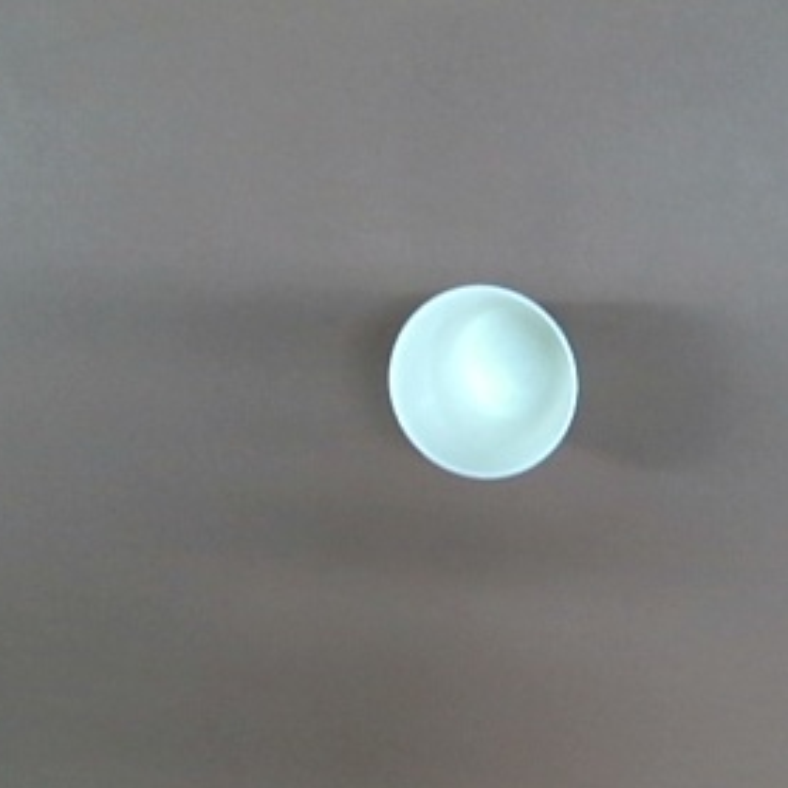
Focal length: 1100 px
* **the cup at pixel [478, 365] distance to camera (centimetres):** 48.6
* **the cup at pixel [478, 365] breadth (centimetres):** 7.9
